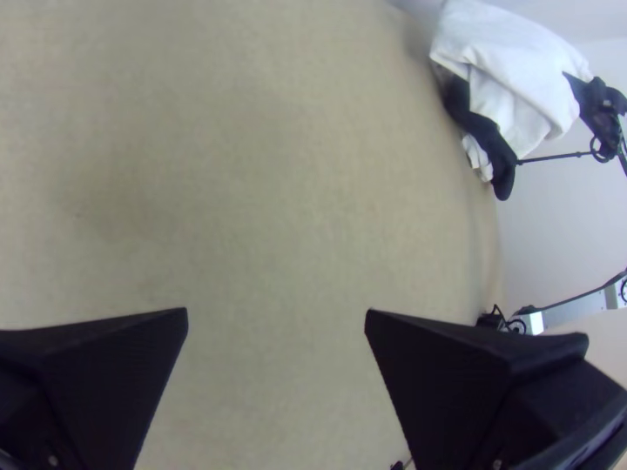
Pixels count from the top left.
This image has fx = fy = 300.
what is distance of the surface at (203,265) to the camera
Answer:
7.6 inches.
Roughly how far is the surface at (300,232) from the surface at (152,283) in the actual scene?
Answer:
5.0 inches.
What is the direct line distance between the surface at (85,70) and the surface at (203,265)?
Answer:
6.5 inches.
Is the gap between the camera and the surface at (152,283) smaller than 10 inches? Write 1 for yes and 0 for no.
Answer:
1
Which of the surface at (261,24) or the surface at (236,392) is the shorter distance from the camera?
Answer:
The surface at (236,392).
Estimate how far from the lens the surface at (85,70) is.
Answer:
5.4 inches.
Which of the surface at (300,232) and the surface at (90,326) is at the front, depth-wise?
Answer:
The surface at (90,326).
